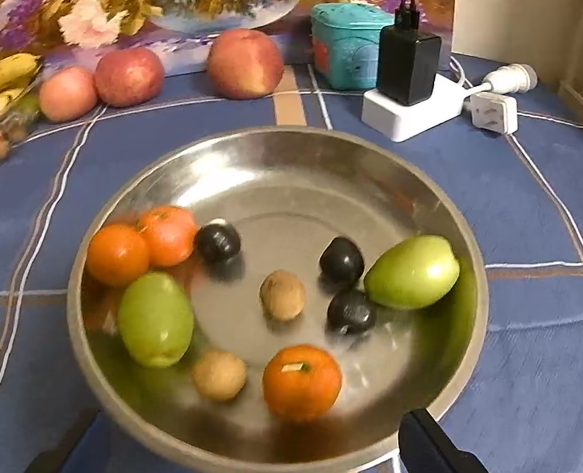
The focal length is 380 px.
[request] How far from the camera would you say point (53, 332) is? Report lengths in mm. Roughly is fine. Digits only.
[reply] 199
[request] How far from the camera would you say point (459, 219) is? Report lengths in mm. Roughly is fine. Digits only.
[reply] 217
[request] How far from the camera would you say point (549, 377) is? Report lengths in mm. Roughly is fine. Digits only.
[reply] 179
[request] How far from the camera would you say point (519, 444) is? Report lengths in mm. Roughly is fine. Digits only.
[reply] 155
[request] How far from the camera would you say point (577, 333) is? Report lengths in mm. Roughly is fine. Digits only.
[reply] 197
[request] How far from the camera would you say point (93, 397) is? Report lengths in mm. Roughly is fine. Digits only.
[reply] 172
